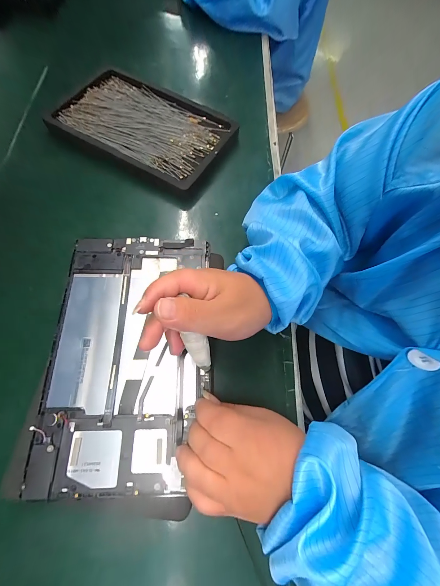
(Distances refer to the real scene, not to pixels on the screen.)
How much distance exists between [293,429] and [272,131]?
0.416 m

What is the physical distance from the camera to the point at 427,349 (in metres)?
0.186

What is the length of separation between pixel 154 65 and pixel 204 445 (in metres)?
0.615

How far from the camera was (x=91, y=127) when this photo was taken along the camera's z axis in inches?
14.38

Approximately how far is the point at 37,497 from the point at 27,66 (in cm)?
108.0

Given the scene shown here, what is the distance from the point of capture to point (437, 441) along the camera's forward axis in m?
0.185

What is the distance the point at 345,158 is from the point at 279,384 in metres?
0.232

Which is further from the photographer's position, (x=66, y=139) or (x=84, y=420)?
(x=66, y=139)

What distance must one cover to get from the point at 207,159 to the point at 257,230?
173 millimetres

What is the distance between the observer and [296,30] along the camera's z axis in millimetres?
579

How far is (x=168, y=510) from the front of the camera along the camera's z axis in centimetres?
20.4

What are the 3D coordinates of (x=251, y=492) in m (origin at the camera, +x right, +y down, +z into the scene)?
(0.021, 0.136, 0.173)

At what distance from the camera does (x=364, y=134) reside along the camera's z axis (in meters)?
0.239

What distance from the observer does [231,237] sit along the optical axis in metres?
0.333

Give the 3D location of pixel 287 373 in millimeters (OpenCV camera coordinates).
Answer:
(72, 87, 272)

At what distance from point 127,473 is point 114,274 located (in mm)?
185

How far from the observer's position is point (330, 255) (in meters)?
0.226

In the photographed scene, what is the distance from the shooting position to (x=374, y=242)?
0.249 meters

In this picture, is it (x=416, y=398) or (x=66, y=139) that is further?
(x=66, y=139)

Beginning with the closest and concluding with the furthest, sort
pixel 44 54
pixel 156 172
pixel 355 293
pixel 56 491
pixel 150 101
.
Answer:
pixel 56 491 → pixel 355 293 → pixel 156 172 → pixel 150 101 → pixel 44 54

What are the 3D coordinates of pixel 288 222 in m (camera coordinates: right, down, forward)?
(0.065, -0.067, 0.241)

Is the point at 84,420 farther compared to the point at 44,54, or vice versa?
the point at 44,54

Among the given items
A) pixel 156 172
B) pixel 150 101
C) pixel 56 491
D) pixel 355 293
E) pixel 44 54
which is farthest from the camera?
pixel 44 54
